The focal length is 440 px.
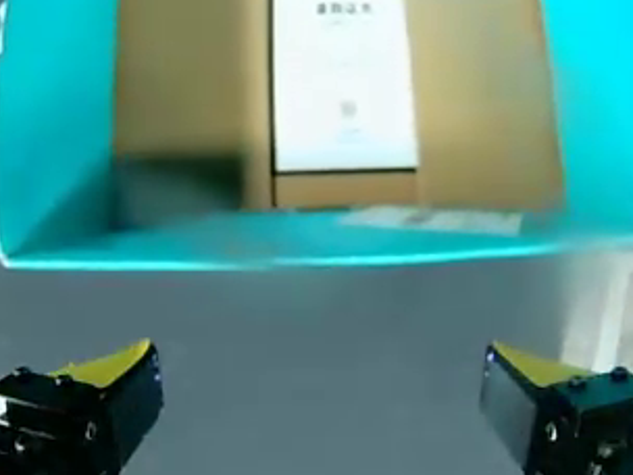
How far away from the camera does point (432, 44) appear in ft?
1.086

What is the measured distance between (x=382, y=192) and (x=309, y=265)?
16.8 cm

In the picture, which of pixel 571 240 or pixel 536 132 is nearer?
pixel 571 240

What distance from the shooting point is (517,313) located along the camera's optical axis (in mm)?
356

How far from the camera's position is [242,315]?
0.358 m

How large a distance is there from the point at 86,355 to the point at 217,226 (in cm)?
19.8

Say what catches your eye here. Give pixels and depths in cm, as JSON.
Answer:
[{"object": "teal shoebox", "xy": [57, 78], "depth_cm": 24.7}, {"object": "white paper sheet", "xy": [342, 73], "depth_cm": 33.7}]

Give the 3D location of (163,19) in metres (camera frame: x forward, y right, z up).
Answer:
(0.330, -0.133, 0.184)

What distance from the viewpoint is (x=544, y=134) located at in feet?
1.098

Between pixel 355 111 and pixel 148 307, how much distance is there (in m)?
0.238

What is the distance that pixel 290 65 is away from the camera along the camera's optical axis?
1.105 ft

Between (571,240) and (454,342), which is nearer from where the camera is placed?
(571,240)

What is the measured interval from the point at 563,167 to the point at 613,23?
0.136m

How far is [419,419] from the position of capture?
366 mm

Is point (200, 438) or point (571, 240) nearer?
point (571, 240)

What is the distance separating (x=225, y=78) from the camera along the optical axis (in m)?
0.338

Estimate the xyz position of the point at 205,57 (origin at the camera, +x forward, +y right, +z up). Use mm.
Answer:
(335, -93, 147)

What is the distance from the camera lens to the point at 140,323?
0.359 metres
